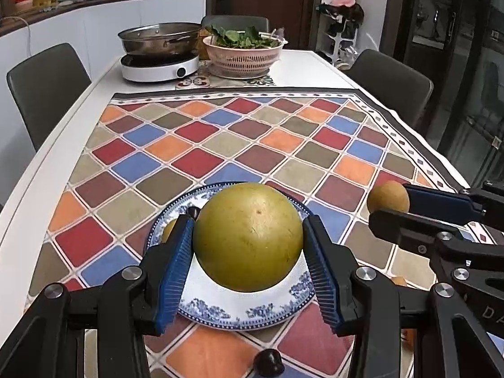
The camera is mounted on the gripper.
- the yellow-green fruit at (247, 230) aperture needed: 4cm
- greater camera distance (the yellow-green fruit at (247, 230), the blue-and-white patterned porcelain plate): the blue-and-white patterned porcelain plate
